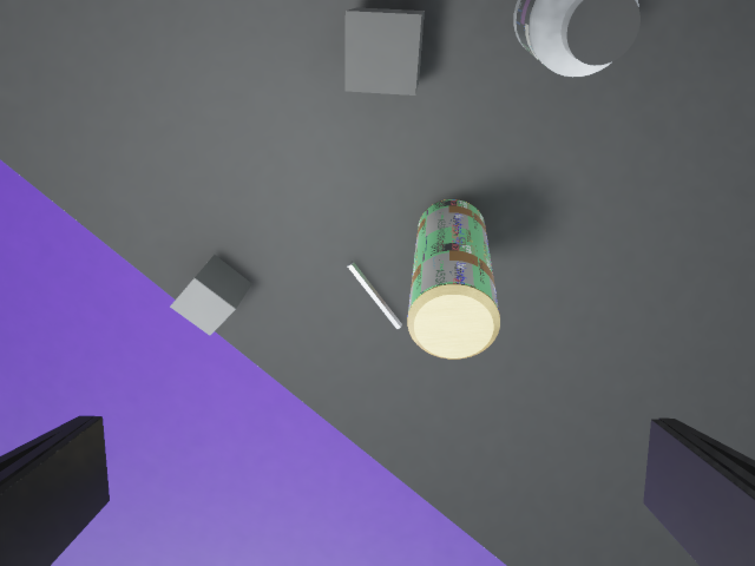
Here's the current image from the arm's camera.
Relative to my gripper, is the bottle at (577, 32) on the left or the right? Answer in a sentence.
Answer: Measured against the claw, the bottle at (577, 32) lies right.
Estimate the vertical offset, in the gripper's frame, from the end-effector axis to the block at (383, 51). Measure in centimetres. Answer in a sentence.
Answer: In the eye-in-hand camera, the up/down gap between the gripper's aim and the block at (383, 51) is 13.9 centimeters up.
Check whether the can at (453, 283) sits less than 8 centimeters away from the jaw tips.
Answer: no
Does pointing the jaws straight at the bottle at (577, 32) require an upward or a downward shift in the gripper camera image? Answer in a sentence.
Answer: Going by the hand-eye camera, the hand must shift toward the bottle at (577, 32) up.
What's the approach-axis offset to the block at (211, 295) from the fingertips? Measure in centimetres. Answer in a sentence.
Answer: The approach depth from the fingertips to the block at (211, 295) is about 31.2 centimeters.
How far apart are the fingertips and the point at (473, 196)? Measure in centimetres. Answer in a sentence.
Answer: The separation between the fingertips and the point at (473, 196) measures 31.1 centimeters.
